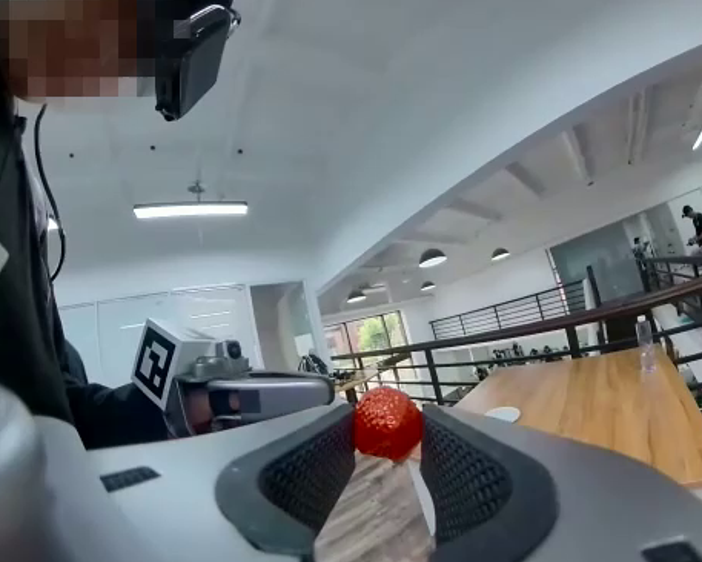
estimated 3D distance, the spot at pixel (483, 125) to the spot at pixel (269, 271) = 2.65 m
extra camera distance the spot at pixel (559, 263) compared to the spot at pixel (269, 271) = 0.69 m
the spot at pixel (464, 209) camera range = 3.81 m
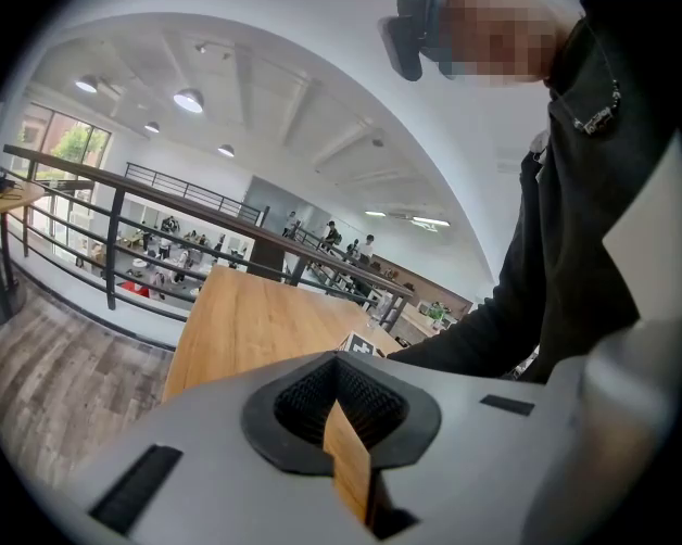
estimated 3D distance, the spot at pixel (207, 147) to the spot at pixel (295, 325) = 5.22 m
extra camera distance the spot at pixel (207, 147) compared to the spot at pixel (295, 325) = 2.29 m
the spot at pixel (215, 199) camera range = 3.54 m
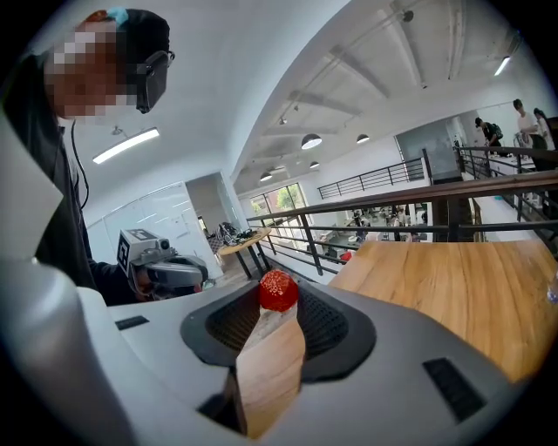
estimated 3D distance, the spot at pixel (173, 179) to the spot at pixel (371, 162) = 5.43 m
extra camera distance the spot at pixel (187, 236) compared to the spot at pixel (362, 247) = 1.47 m
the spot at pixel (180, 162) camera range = 1.97 m
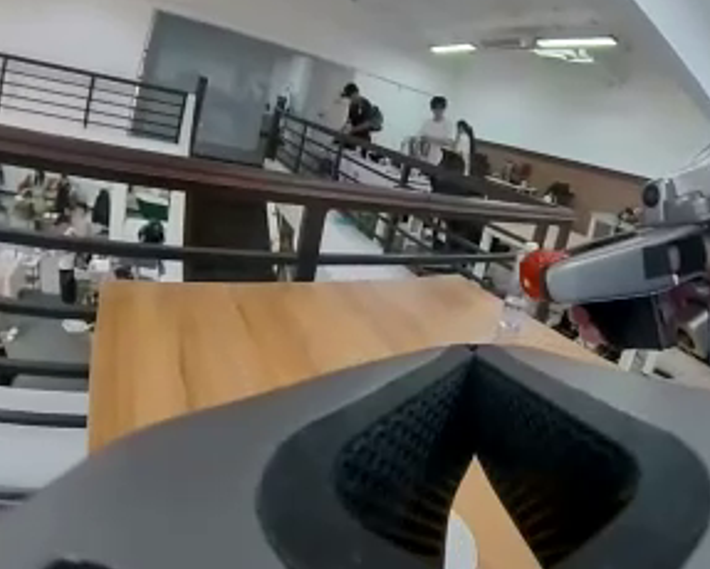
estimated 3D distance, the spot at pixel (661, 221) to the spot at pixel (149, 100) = 4.96 m
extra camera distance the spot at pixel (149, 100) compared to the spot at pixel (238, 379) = 3.36 m
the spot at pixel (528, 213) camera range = 1.13 m
